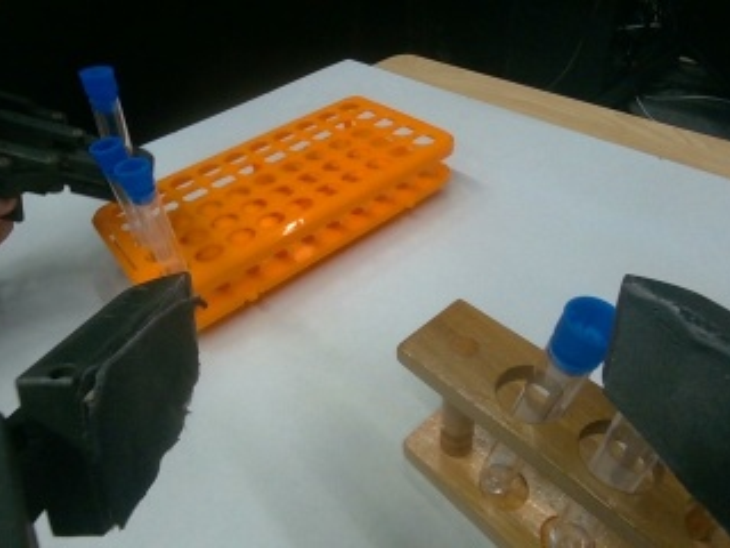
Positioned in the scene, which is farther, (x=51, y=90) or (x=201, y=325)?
(x=51, y=90)

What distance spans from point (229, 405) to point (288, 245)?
0.101 metres

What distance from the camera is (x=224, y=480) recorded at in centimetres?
24.0

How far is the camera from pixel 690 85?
1811mm

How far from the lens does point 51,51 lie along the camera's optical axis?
0.878 m

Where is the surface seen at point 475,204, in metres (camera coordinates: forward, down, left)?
(0.384, -0.053, -0.085)

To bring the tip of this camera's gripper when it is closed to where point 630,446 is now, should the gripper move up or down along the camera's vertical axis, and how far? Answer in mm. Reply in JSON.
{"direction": "down", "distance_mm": 43}

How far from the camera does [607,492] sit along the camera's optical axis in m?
0.138

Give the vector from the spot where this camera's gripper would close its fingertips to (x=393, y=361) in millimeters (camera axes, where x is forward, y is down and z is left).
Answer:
(170, 43, -11)

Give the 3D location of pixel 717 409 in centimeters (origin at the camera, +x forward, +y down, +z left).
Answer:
(6.8, 1.8, -4.8)

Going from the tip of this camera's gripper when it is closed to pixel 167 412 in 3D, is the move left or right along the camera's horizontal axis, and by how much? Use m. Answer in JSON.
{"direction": "left", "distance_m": 0.038}

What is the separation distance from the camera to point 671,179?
384mm

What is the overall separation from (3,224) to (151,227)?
0.368ft

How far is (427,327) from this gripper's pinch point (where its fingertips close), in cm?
7.8

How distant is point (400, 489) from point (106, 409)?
19.2 centimetres

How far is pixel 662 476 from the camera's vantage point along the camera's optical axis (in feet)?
0.457

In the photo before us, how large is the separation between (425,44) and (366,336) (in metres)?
1.508

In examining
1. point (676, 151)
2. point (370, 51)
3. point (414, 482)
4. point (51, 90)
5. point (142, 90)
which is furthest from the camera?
point (370, 51)

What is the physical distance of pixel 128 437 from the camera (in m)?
0.068

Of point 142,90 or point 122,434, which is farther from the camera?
point 142,90

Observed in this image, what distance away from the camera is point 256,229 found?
0.307 meters

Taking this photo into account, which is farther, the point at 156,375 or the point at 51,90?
the point at 51,90

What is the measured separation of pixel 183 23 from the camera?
105.2cm

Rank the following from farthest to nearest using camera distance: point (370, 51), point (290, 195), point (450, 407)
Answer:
1. point (370, 51)
2. point (290, 195)
3. point (450, 407)

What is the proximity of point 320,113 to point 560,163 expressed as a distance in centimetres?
20.5

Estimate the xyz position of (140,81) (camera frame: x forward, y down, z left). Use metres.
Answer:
(1.022, -0.405, 0.472)

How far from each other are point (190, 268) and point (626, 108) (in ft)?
6.059
